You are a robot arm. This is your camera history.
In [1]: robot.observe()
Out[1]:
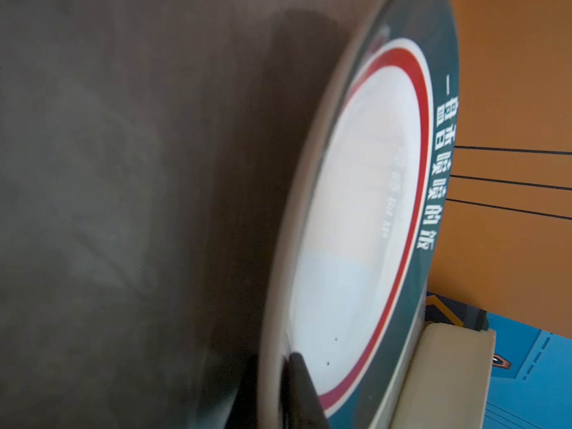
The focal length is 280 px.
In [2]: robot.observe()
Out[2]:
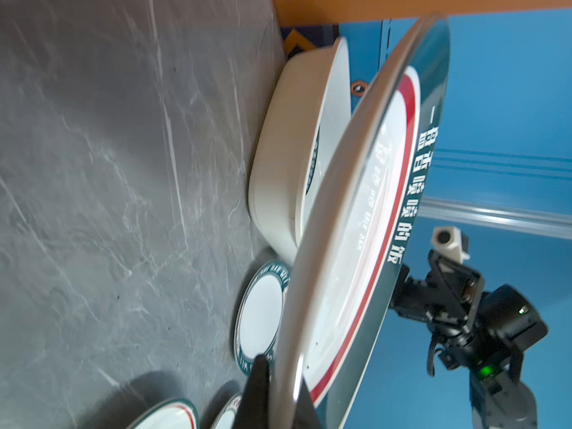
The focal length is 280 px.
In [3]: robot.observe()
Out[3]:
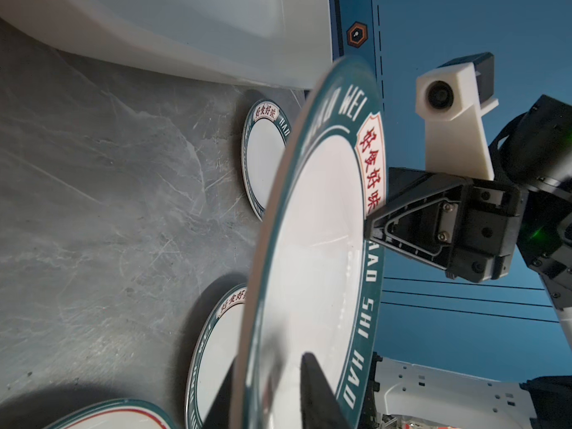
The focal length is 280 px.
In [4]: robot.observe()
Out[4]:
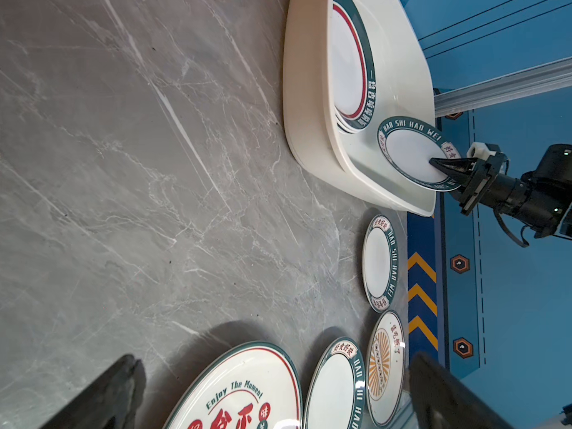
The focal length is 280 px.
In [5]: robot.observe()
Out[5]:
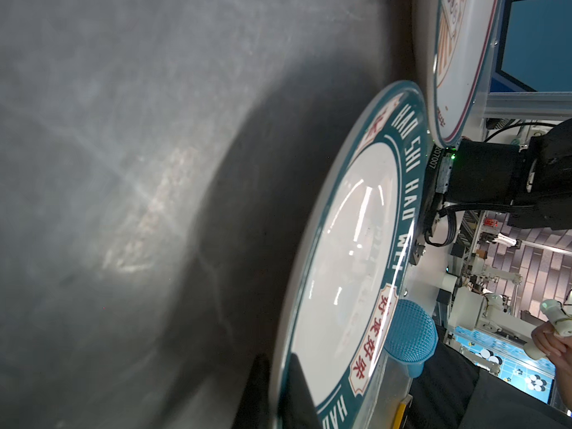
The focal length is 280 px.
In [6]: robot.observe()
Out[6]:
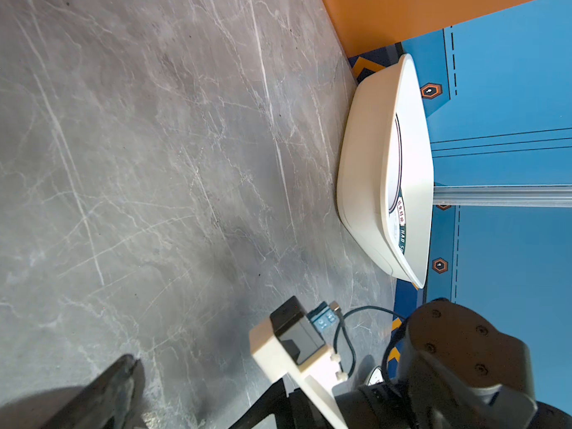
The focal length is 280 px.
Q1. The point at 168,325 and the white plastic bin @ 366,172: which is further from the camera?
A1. white plastic bin @ 366,172

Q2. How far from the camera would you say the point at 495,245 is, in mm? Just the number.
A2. 843

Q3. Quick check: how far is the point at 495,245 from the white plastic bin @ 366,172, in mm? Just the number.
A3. 666

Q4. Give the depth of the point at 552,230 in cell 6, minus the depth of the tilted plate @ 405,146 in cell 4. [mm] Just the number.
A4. 230

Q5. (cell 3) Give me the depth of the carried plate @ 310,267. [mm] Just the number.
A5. 125

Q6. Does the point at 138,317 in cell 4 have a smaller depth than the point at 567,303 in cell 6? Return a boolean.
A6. true

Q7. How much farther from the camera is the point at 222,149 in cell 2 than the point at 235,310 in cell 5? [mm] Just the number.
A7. 220

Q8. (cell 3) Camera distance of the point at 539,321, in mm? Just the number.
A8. 640

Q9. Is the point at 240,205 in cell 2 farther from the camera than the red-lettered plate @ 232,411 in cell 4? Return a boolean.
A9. true

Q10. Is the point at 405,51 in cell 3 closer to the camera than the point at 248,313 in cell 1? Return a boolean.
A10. false

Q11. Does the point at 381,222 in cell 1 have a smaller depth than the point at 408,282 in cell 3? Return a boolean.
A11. true

